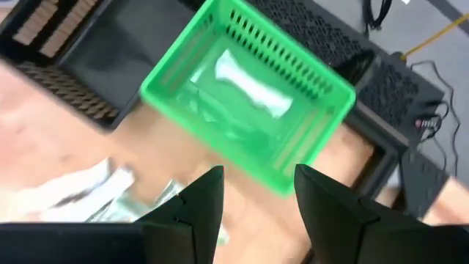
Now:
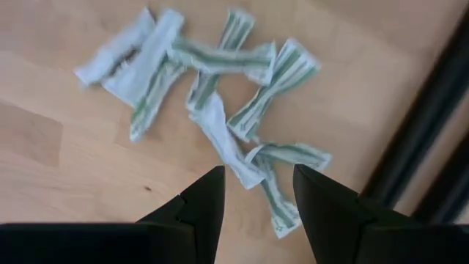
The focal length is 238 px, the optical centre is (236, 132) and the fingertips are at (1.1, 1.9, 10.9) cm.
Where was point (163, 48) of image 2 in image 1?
[109, 197]
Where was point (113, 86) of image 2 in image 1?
[52, 217]
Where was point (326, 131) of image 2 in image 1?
out of view
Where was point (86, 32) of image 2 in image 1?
[45, 163]
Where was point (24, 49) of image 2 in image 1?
out of view
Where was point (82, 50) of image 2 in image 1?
[35, 177]
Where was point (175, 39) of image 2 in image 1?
[121, 194]
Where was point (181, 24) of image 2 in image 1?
[129, 185]
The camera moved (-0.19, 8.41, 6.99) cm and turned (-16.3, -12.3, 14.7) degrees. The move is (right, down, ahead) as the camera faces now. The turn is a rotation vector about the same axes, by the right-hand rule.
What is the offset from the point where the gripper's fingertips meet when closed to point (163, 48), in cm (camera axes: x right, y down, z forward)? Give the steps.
Match in image 1: (109, 197)
Lens distortion: small
Without the rotation = (109, 197) rotated by (16.3, 12.3, -14.7) degrees = (182, 146)
Parallax in y = 146 - 48 = 98 px
Pixels from centre = 146 - 132 = 14 px
Depth = (focal length * move down - pixels from centre * move ahead) / parallax = (238 * 8.41 - 14 * 6.99) / 98 = (2001.58 - 97.86) / 98 = 1903.72 / 98 = 19.4 cm
Right of the camera ≈ -6.1 cm
Down from the camera ≈ -6.9 cm
Offset = (right, down, depth) - fingertips = (-6.1, -6.9, 19.4) - (1.1, 1.9, 10.9) = (-7.2, -8.8, 8.5) cm
Between the fingers? no
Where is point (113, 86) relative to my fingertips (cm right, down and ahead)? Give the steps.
Match in image 1: (52, 217)
Lens distortion: small
Without the rotation = (52, 217) rotated by (16.3, 12.3, -14.7) degrees = (146, 171)
Parallax in y = 171 - 86 = 85 px
Pixels from centre = 171 - 132 = 39 px
Depth = (focal length * move down - pixels from centre * move ahead) / parallax = (238 * 8.41 - 39 * 6.99) / 85 = (2001.58 - 272.61) / 85 = 1728.97 / 85 = 20.3 cm
Right of the camera ≈ -10.6 cm
Down from the camera ≈ -4.0 cm
Offset = (right, down, depth) - fingertips = (-10.6, -4.0, 20.3) - (1.1, 1.9, 10.9) = (-11.7, -5.9, 9.4) cm
Between the fingers? no
